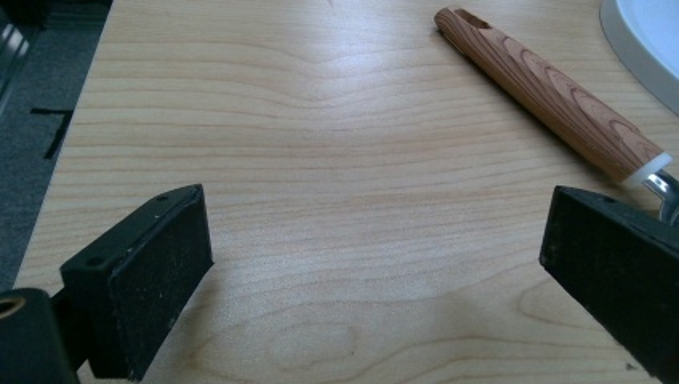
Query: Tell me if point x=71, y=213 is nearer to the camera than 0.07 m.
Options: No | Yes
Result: No
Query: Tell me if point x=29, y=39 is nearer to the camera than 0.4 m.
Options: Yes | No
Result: No
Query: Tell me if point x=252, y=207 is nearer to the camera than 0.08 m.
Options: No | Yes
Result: No
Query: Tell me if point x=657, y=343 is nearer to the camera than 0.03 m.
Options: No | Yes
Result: No
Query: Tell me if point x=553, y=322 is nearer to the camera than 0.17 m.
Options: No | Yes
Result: Yes
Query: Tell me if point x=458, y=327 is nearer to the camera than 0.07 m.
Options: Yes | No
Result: No
